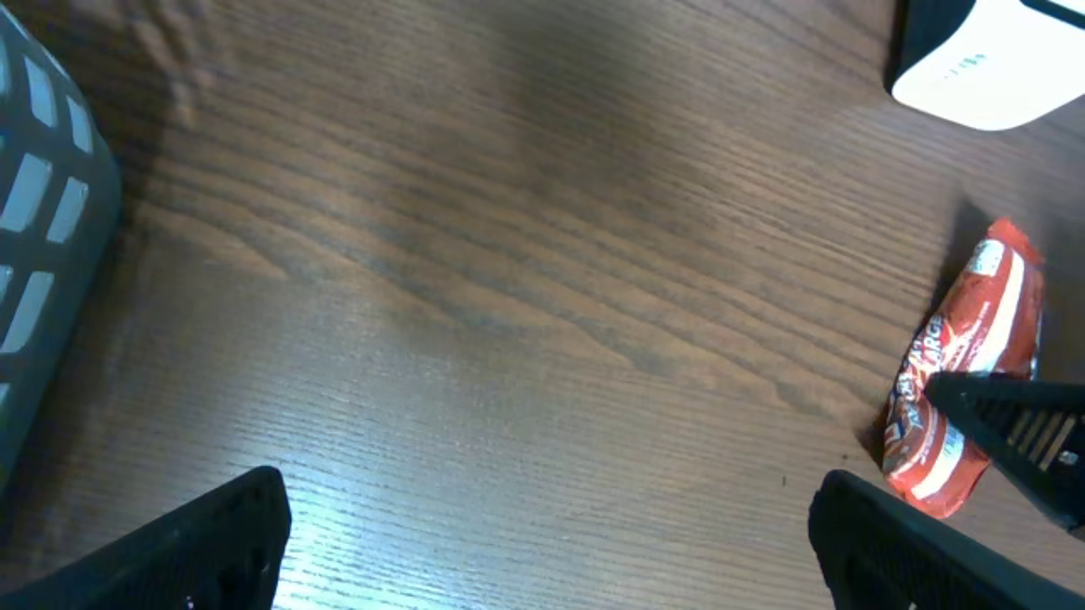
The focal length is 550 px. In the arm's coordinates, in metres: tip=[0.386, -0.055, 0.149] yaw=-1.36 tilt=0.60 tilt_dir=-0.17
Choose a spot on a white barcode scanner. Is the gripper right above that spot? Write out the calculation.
White barcode scanner: at (989, 70)
Spot straight below the gripper: (458, 412)
Offset right in the image ≈ 0.259 m
Offset up in the image ≈ 0.173 m
Image right, in the arm's axes = (cos(yaw), sin(yaw)) = (cos(-1.36), sin(-1.36)) = (0.209, -0.978)
Image up, in the arm's axes = (-sin(yaw), cos(yaw)) = (0.978, 0.209)
Move = offset right × image right + offset up × image up = 0.259 × (0.209, -0.978) + 0.173 × (0.978, 0.209) = (0.223, -0.217) m
Goal = tip + move = (0.386, -0.055) + (0.223, -0.217) = (0.609, -0.272) m
Length of the move = √(0.223² + (-0.217)²) = 0.311 m
Lined up (within 0.02 m)? 0.311 ≥ 0.02, so no
